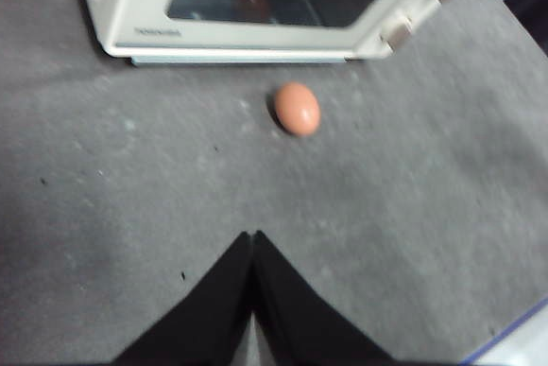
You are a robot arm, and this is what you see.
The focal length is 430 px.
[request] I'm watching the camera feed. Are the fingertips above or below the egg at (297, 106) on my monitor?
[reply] below
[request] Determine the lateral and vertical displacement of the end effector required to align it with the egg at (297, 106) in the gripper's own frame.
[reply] right 45 mm, down 53 mm
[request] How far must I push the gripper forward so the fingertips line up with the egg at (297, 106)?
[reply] 324 mm
